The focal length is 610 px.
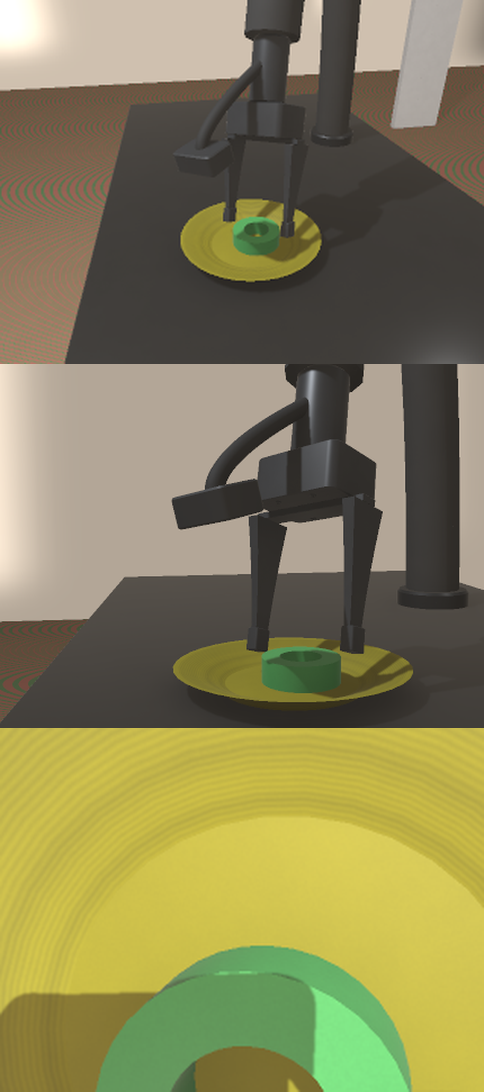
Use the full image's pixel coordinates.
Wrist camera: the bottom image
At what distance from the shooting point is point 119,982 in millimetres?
133

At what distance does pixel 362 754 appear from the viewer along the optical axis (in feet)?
0.355

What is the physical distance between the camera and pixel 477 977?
0.382ft

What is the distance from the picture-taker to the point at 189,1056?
112 mm

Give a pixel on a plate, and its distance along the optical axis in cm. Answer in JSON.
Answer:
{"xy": [388, 866], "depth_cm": 11.6}

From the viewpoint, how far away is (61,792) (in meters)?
0.120

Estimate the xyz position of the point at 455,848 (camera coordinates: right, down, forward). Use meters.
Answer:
(0.040, -0.012, 0.111)

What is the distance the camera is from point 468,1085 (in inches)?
4.75

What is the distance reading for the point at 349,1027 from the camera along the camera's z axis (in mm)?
104

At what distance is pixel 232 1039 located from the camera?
0.359 feet
